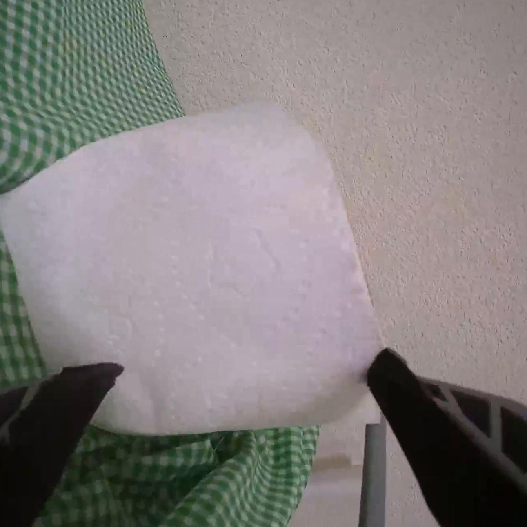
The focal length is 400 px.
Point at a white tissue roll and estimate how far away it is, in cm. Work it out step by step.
Pixel: (183, 251)
Opposite edges: (34, 332), (354, 241)
Apparent span = √((354 - 34)² + (332 - 241)²) = 333 px
Physical span ≈ 9.8 cm
Depth = focal length × physical span / apparent span = 400 × 9.8 / 333 = 11.8 cm
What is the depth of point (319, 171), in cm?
10.9
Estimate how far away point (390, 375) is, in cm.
9.9
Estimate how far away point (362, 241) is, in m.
0.35
